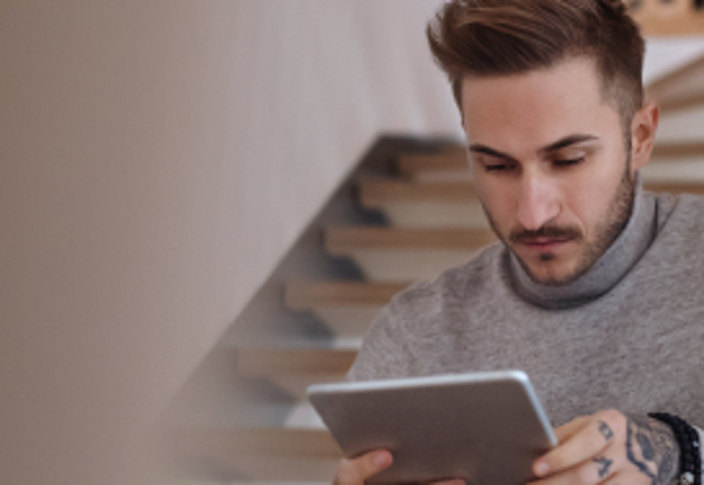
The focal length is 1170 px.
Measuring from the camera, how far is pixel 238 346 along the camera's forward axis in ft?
7.45

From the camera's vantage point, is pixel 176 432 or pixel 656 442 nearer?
pixel 656 442

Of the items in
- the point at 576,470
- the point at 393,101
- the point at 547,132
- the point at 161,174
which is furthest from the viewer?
the point at 393,101

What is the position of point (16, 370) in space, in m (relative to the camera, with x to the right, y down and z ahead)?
(-0.41, 0.16, 1.48)

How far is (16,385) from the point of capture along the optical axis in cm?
148

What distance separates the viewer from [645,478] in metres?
0.86

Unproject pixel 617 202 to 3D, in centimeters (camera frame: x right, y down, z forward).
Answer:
(28, -4, 120)

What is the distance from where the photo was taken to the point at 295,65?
2.63m

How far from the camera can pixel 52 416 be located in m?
1.54

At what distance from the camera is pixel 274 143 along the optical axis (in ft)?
8.21

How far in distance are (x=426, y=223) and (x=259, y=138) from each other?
862 mm

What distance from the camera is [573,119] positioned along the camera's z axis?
3.88 ft

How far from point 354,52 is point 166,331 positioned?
1.43 m

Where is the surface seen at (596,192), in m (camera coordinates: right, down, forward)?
(0.25, -0.05, 1.19)

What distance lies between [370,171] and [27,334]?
6.18ft

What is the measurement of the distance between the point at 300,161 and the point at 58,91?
1110mm

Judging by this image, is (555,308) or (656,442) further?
(555,308)

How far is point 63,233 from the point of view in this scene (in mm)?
1594

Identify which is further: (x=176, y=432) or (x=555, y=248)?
(x=176, y=432)

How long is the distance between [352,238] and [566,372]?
158 centimetres

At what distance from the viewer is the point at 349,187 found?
3.11 meters

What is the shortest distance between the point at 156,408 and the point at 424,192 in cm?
135

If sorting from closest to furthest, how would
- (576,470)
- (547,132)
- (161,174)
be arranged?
1. (576,470)
2. (547,132)
3. (161,174)
